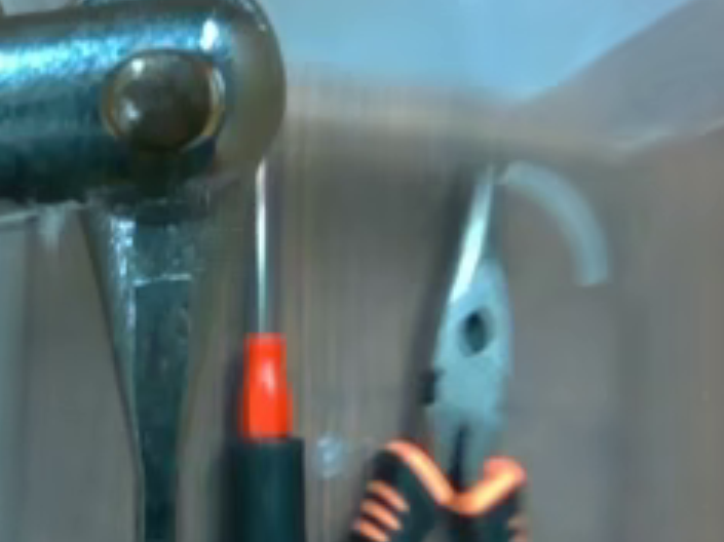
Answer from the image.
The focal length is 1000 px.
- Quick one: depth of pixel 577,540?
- Approx. 0.273 metres.
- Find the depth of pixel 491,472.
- Approx. 0.257 metres.
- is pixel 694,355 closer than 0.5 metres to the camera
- Yes.
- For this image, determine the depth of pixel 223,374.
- Approx. 0.239 metres.
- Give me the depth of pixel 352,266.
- Approx. 0.255 metres.
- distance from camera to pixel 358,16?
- Approx. 0.261 metres.
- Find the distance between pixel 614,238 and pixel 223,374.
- Approx. 0.113 metres.
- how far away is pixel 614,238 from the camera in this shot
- Approx. 0.284 metres.
